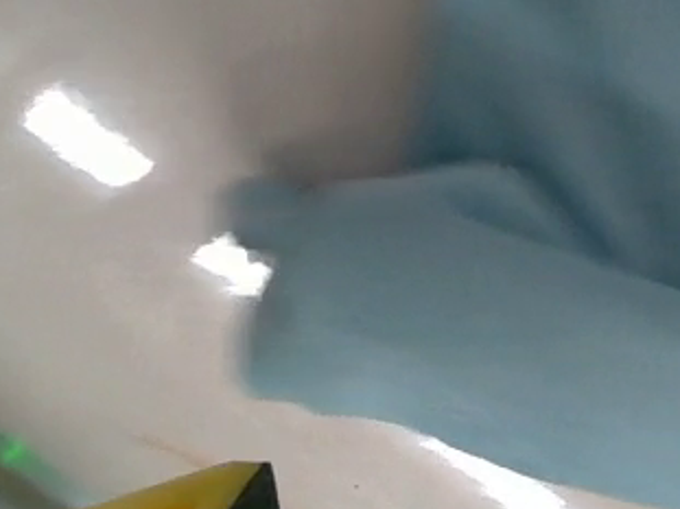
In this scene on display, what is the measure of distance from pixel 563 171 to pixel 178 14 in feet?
0.22

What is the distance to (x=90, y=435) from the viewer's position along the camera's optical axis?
0.17 metres

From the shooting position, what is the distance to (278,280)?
5.79 inches

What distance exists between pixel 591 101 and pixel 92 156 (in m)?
0.08

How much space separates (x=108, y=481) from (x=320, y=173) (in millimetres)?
72

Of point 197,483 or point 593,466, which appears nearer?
point 197,483

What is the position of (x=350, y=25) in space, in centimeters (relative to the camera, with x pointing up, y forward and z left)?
(3.7, 13.6, -0.2)

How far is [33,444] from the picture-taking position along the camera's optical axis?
0.17m

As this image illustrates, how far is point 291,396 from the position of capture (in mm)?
151

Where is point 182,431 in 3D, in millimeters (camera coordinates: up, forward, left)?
(-32, 165, 28)

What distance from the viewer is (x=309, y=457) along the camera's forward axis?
16.6 centimetres

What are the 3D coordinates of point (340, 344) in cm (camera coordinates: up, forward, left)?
(-1.4, 13.7, 0.0)

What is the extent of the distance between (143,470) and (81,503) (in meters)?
0.01

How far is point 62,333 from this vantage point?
0.521ft

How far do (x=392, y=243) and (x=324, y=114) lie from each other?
2.4 centimetres

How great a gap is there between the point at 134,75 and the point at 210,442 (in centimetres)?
6.8

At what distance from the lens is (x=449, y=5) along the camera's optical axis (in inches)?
5.26

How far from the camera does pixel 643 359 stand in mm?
142

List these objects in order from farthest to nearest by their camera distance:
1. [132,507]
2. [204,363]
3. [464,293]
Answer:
[204,363], [464,293], [132,507]

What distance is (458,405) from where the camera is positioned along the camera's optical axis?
14.1 centimetres

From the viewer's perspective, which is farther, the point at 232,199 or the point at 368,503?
the point at 368,503

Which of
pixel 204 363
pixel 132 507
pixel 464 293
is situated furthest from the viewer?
pixel 204 363

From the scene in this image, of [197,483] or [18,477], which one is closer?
[197,483]
